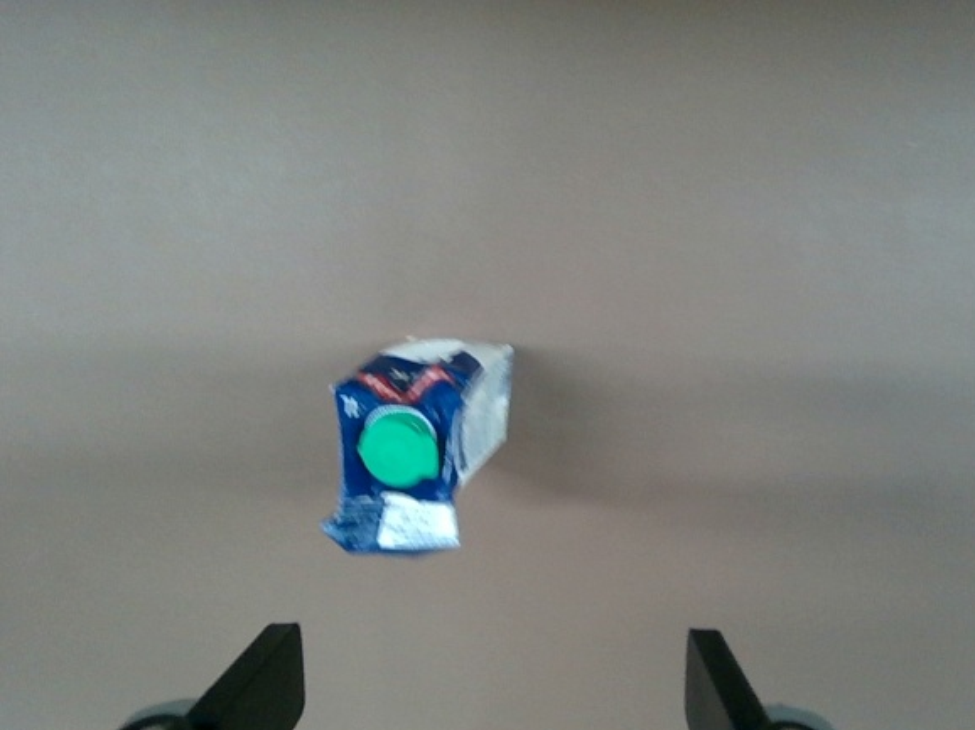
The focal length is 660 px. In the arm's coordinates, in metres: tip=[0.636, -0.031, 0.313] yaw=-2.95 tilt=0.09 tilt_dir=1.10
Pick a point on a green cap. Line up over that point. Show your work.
Green cap: pixel (398, 447)
Where the gripper would land: (547, 410)
Offset right in the image ≈ -0.056 m
Offset up in the image ≈ 0.022 m (as if seen from straight overhead; perspective puts the point's pixel below the landing spot)
Image right, in the arm's axes = (cos(yaw), sin(yaw)) = (cos(-2.95), sin(-2.95)) = (-0.982, -0.190)
Image up, in the arm's axes = (-sin(yaw), cos(yaw)) = (0.190, -0.982)
Move = offset right × image right + offset up × image up = -0.056 × (-0.982, -0.190) + 0.022 × (0.190, -0.982) = (0.059, -0.011) m
Goal = tip + move = (0.636, -0.031) + (0.059, -0.011) = (0.695, -0.042) m
Distance to move = √(0.059² + (-0.011)²) = 0.060 m
Already lined up (within 0.02 m)? 0.060 ≥ 0.02, so no
